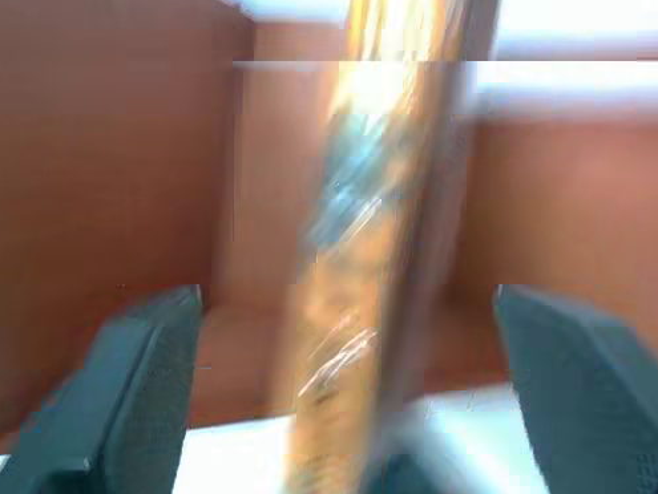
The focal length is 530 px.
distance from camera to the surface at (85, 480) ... 0.057 metres
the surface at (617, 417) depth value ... 0.071 metres
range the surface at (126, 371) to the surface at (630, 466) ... 0.067 metres
